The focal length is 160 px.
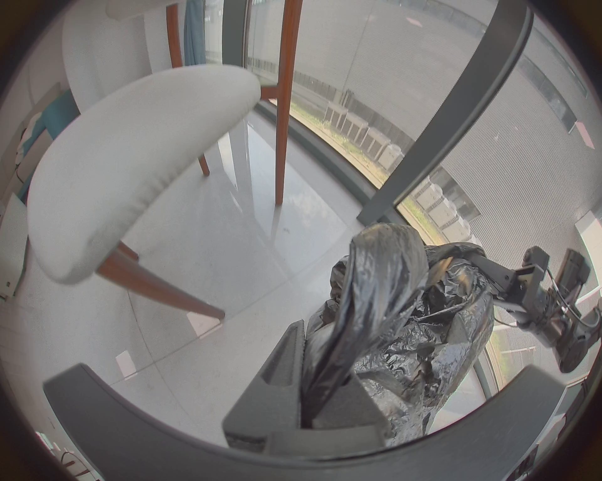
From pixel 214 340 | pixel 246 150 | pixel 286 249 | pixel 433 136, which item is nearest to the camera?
pixel 433 136

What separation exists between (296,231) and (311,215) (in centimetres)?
9.3

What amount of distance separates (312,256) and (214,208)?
38.8 centimetres

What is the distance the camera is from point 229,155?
2.179 feet

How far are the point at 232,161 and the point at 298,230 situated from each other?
443mm

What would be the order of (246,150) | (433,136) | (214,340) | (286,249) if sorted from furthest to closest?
1. (246,150)
2. (286,249)
3. (214,340)
4. (433,136)

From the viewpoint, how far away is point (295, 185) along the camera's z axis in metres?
0.654

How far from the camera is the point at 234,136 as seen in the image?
734 mm

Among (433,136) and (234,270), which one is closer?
(433,136)

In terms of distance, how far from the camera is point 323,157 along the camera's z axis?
2.356 ft

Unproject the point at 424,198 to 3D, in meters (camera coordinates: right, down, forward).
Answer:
(0.466, -0.163, 0.513)

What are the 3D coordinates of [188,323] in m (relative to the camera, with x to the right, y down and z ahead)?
(-0.321, 0.235, 0.376)

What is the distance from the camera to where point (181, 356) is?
1.084ft

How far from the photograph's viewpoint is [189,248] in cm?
46.5

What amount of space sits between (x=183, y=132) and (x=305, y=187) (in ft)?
1.943

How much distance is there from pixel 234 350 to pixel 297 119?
1.109 m

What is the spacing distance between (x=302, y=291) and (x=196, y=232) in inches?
15.80

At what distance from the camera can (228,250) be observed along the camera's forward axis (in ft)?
1.608

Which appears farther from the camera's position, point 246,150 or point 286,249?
point 246,150

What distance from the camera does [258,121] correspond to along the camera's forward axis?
83.1 cm

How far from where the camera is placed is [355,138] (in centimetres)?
63.2

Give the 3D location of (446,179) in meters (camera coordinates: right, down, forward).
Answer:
(0.492, -0.207, 0.414)
